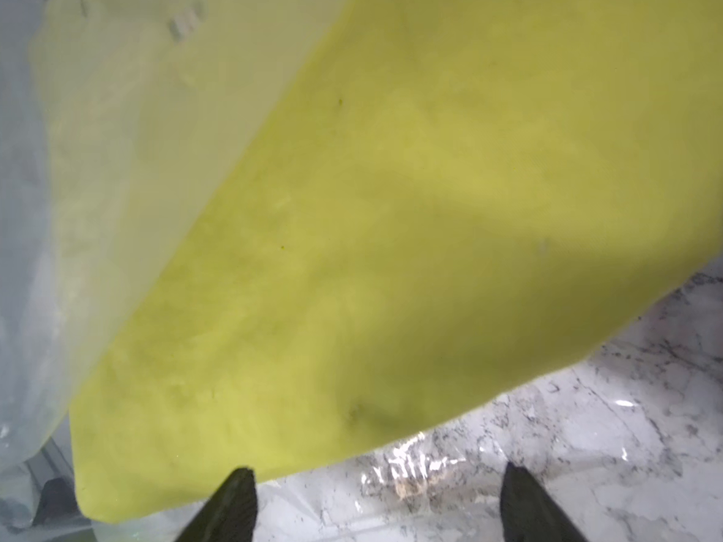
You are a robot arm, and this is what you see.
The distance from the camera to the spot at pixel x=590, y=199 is 8.8 cm.
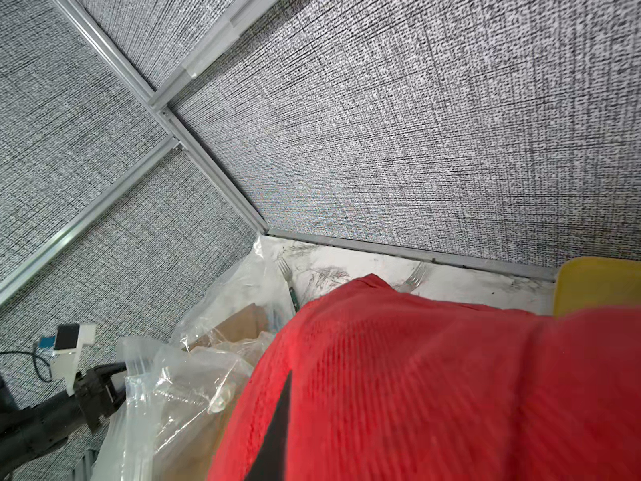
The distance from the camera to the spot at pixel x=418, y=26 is 28.4 cm.
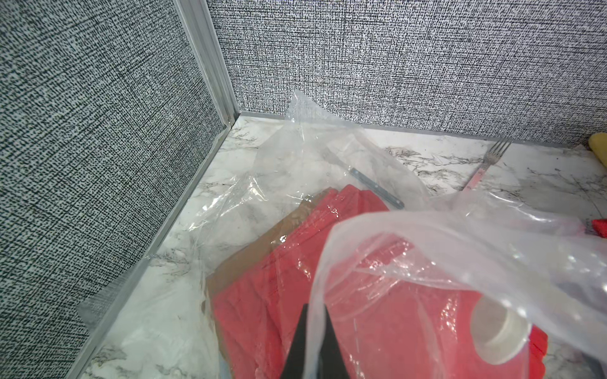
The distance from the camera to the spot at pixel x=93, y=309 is 28.7 cm.
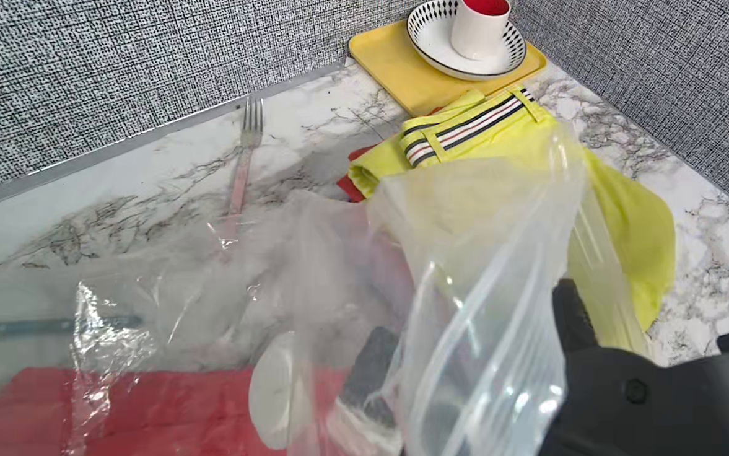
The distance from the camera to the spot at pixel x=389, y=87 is 60.2 cm.
